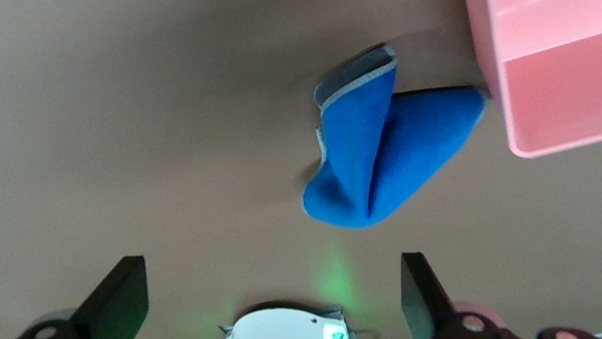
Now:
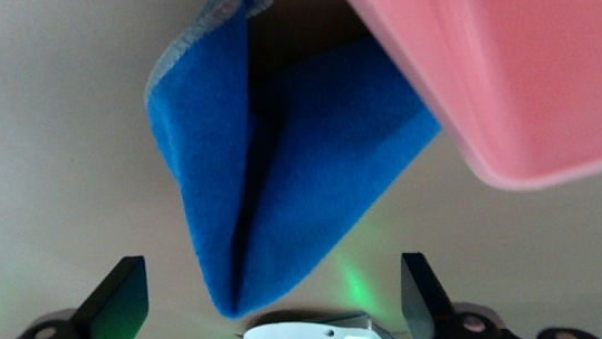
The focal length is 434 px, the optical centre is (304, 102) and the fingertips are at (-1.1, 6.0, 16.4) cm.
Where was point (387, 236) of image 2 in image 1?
[390, 236]
